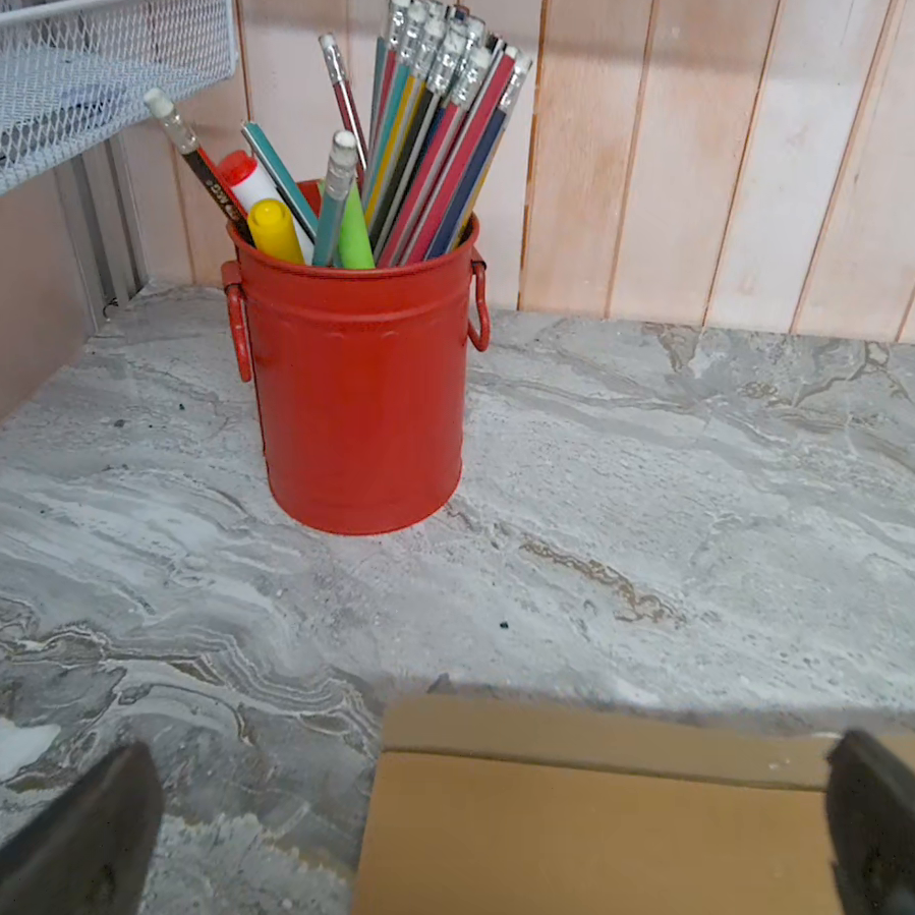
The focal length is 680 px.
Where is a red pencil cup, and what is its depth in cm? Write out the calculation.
Pixel: (347, 340)
Opposite edges: (253, 382), (466, 374)
Size in pixels = sqrt((466 - 253)^2 + (382 - 374)^2) = 213 px
Actual size: about 8.4 cm
Distance = focal length * actual size / size in pixels = 680 * 8.4 / 213 = 26.8 cm
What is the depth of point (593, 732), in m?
0.22
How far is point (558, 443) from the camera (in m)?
0.35
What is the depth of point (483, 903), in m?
0.18
